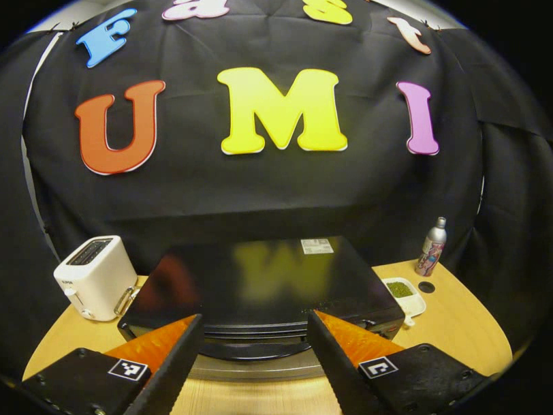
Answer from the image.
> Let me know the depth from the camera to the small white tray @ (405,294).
Maybe 38.2 centimeters.
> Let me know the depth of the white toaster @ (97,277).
Maybe 28.6 centimeters.
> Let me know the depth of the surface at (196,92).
Maybe 45.0 centimeters.
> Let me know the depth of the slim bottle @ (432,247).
Maybe 42.0 centimeters.
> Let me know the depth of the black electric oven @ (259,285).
Maybe 23.3 centimeters.
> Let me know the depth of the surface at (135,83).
Maybe 41.3 centimeters.
